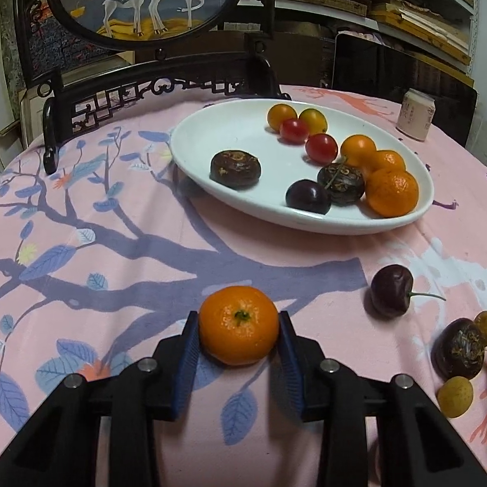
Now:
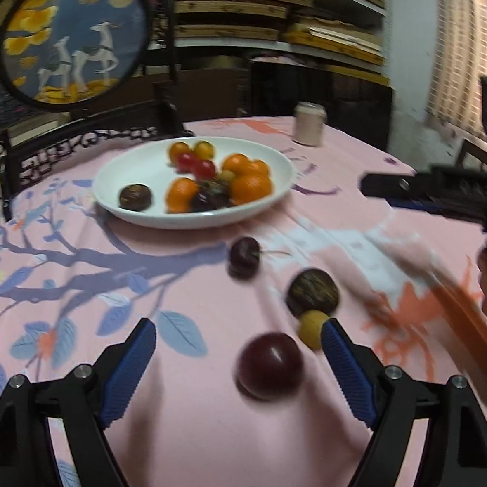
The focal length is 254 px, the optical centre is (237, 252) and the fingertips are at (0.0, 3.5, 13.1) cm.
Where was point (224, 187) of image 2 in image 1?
[357, 178]
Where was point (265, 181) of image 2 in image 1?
[411, 184]
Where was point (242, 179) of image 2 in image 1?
[383, 175]
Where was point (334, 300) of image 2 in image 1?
[480, 365]
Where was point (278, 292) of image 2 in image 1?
[422, 344]
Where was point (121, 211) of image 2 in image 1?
[216, 187]
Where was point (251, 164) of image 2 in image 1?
[385, 154]
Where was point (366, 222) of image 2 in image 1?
[486, 254]
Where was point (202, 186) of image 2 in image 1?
[330, 173]
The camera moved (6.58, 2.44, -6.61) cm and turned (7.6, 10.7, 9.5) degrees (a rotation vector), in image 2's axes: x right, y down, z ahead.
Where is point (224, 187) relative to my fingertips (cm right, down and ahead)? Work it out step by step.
Match in image 1: (357, 178)
Lens distortion: too large to triangulate
Depth by eye ≈ 26.5 cm
Right of the camera = (x − centre x) × depth ÷ focal length = (224 − 237) × 26.5 ÷ 254 = -1.4 cm
Down from the camera = (y − centre y) × depth ÷ focal length = (187 − 252) × 26.5 ÷ 254 = -6.8 cm
Offset = (right, down, depth) − fingertips = (-1.4, -6.8, 26.5) − (0.0, 3.5, 13.1) = (-1.4, -10.3, 13.4) cm
Between the fingers? no
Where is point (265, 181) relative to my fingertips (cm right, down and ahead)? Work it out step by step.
Match in image 1: (411, 184)
Lens distortion: too large to triangulate
Depth by eye ≈ 24.9 cm
Right of the camera ≈ 2.8 cm
Down from the camera ≈ -7.2 cm
Offset = (right, down, depth) − fingertips = (2.8, -7.2, 24.9) − (0.0, 3.5, 13.1) = (2.8, -10.7, 11.8) cm
Between the fingers? no
